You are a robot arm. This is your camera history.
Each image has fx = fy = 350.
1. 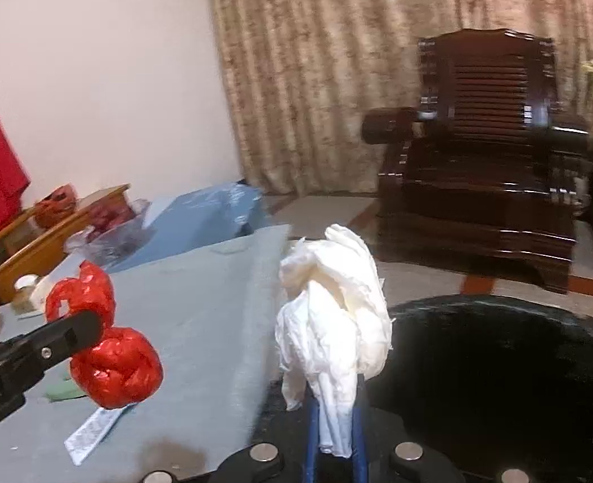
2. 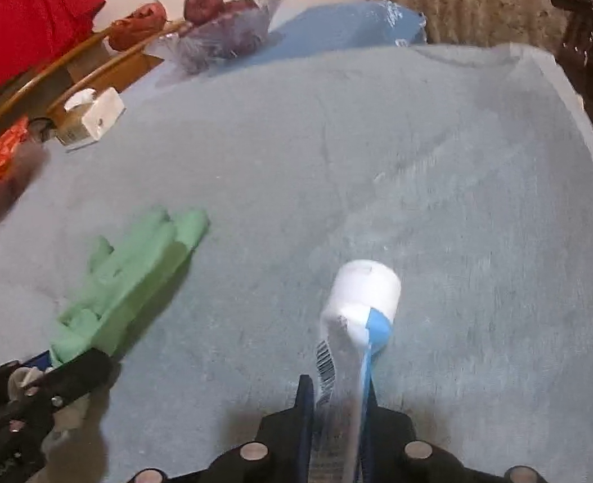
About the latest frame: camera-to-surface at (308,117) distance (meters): 0.279
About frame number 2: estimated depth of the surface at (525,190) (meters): 0.158
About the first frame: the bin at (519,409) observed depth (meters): 0.284
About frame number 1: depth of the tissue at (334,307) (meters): 0.117
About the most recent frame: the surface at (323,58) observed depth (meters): 0.334
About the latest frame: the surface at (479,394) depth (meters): 0.104
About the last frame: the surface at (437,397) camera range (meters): 0.109
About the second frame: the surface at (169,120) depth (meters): 0.392
